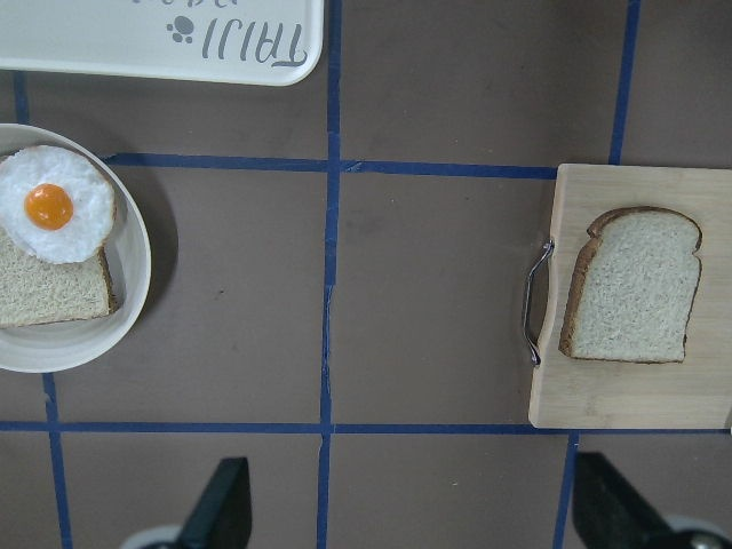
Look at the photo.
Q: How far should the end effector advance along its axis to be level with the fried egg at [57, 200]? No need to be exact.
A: 25 cm
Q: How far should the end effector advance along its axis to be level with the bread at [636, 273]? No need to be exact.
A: 29 cm
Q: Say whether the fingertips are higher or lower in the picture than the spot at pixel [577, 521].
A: Higher
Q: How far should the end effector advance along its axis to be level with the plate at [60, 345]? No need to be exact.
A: 28 cm
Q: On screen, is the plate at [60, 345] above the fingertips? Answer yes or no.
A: Yes
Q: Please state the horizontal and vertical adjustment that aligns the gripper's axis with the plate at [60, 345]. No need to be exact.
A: 27 cm to the left and 3 cm down
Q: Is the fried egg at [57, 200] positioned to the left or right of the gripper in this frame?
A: Left
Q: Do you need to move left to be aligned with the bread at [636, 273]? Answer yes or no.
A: No
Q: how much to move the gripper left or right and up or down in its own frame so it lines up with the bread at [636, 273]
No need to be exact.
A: 21 cm to the right and 3 cm up
